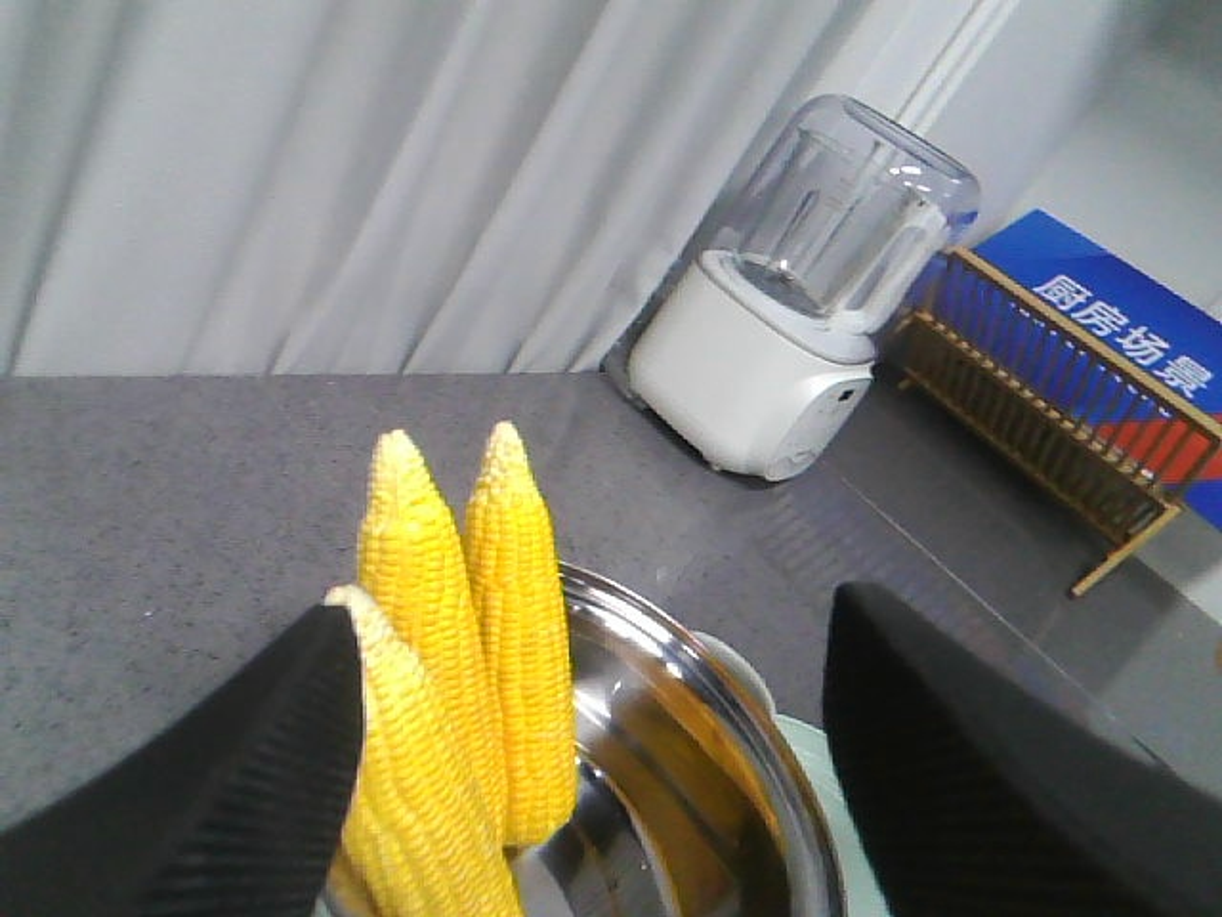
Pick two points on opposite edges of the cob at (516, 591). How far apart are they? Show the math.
Physical size ≈ 17.4 cm
Opposite edges: (494, 429), (551, 834)
Apparent size = √((551 - 494)² + (834 - 429)²) = 409 px
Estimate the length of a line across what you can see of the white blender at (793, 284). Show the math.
Physical size ≈ 20.8 cm
Opposite edges: (717, 232), (874, 341)
Apparent size = √((874 - 717)² + (341 - 232)²) = 191 px
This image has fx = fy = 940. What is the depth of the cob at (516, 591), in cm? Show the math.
Distance from the camera = focal length · physical size / apparent size = 940 · 17.4 / 409 = 40.0 cm
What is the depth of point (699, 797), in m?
0.437
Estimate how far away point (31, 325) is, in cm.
57.7
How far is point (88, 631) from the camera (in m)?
0.472
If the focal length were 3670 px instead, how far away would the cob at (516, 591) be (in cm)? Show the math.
Distance from the camera = focal length · physical size / apparent size = 3670 · 17.4 / 409 = 156.1 cm
